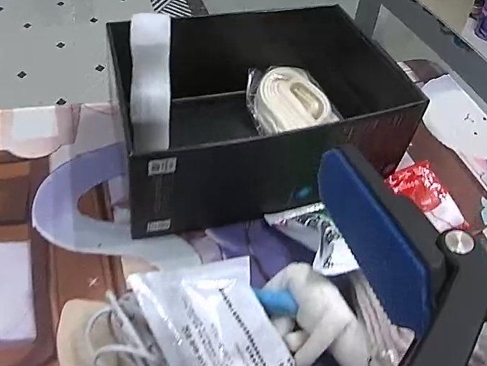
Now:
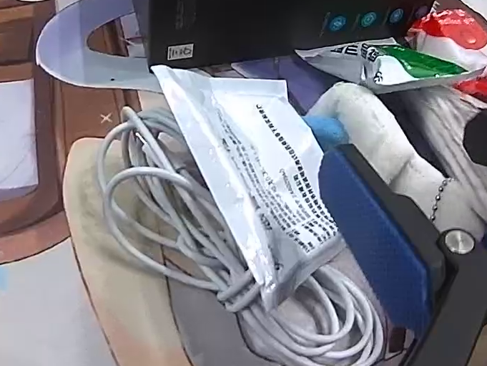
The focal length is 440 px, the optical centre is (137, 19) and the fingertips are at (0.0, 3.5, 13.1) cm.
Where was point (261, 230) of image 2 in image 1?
out of view
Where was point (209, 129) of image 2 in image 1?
[173, 325]
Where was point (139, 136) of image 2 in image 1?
[118, 318]
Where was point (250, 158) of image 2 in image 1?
[209, 336]
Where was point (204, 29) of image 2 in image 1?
[180, 207]
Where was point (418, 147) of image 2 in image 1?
[356, 313]
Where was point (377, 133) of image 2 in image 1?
[322, 305]
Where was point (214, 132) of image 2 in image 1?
[178, 325]
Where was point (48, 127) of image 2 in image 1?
[43, 287]
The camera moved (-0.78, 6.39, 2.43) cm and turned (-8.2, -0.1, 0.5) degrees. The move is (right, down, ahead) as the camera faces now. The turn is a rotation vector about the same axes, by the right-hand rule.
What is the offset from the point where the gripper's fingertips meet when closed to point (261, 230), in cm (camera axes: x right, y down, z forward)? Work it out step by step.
Same point in image 1: out of view, so can't triangulate
Depth by eye ≈ 11.6 cm
Right of the camera ≈ 3.7 cm
Down from the camera ≈ 6.2 cm
From the fingertips = (right, down, depth) - fingertips = (3.7, 6.2, 11.6) - (0.0, 3.5, 13.1) = (3.7, 2.7, -1.5) cm
Between the fingers? no
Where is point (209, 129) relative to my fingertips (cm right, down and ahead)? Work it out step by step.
Same point in image 1: (173, 325)
Lens distortion: too large to triangulate
Depth by eye ≈ 13.6 cm
Right of the camera = (x - centre x) × depth / focal length = (209 - 137) × 13.6 / 440 = 2.2 cm
Down from the camera = (y - centre y) × depth / focal length = (129 - 19) × 13.6 / 440 = 3.4 cm
From the fingertips = (right, down, depth) - fingertips = (2.2, 3.4, 13.6) - (0.0, 3.5, 13.1) = (2.2, -0.1, 0.5) cm
Between the fingers? maybe
